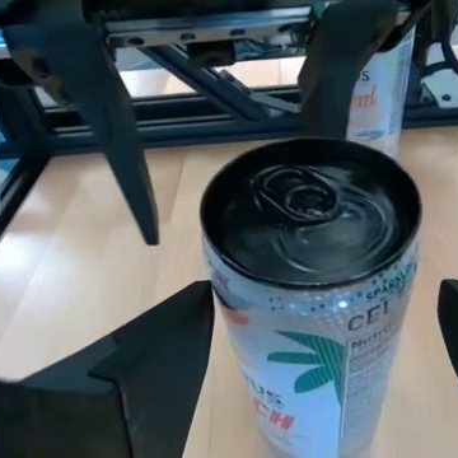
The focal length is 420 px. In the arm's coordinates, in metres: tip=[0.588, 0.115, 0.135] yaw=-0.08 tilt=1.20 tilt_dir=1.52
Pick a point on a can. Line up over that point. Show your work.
Can: pixel (308, 293)
Where the gripper would land: (327, 298)
Gap right in the image ≈ -0.005 m
Gap up in the image ≈ -0.012 m
Image right, in the arm's axes = (cos(yaw), sin(yaw)) = (cos(-0.08), sin(-0.08)) = (0.997, -0.080)
Image up, in the arm's axes = (-sin(yaw), cos(yaw)) = (0.080, 0.997)
Move = gap right × image right + gap up × image up = -0.005 × (0.997, -0.080) + (-0.012) × (0.080, 0.997) = (-0.006, -0.012) m
New position = tip + move = (0.588, 0.115) + (-0.006, -0.012) = (0.582, 0.103) m
Length of the move = √((-0.006)² + (-0.012)²) = 0.013 m
Lined up before the move (within 0.02 m)? 0.013 < 0.02, so yes
